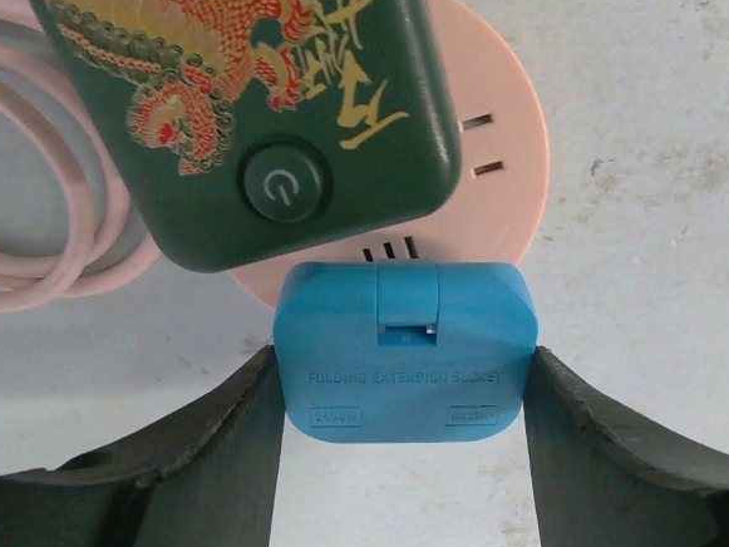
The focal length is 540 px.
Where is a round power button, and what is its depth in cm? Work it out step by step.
Pixel: (284, 175)
Edges: (242, 183), (323, 183)
Size in the image = 323 - 242 = 81 px
Actual size ≈ 1.3 cm
Depth = focal length · actual size / size in the image = 540 · 1.3 / 81 = 8.7 cm
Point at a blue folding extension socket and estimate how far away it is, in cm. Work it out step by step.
Pixel: (405, 336)
Edges: (276, 352), (533, 352)
Size in the image = 533 - 276 = 257 px
Actual size ≈ 6.3 cm
Depth = focal length · actual size / size in the image = 540 · 6.3 / 257 = 13.2 cm
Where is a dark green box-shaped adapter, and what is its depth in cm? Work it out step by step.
Pixel: (265, 95)
Edges: (101, 132), (457, 132)
Size in the image = 457 - 101 = 356 px
Actual size ≈ 5.9 cm
Depth = focal length · actual size / size in the image = 540 · 5.9 / 356 = 8.9 cm
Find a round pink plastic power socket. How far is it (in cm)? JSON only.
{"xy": [479, 230], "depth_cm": 15.4}
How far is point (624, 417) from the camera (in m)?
0.094
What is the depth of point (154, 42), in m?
0.082
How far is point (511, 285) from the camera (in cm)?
12.9
